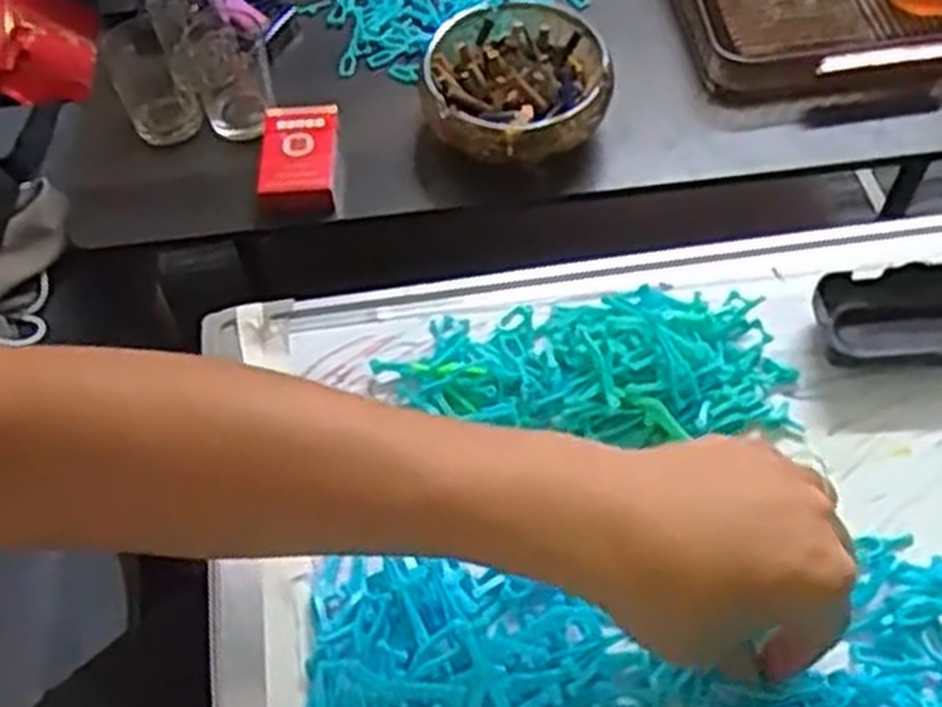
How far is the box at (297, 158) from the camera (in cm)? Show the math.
Opposite edges: (297, 106), (297, 212)
Real size ~ 8.0 cm
Size in the image = 212 - 106 = 106 px
Focal length ~ 1040 px
Distance = focal length * real size / size in the image = 1040 * 8.0 / 106 = 78.5 cm
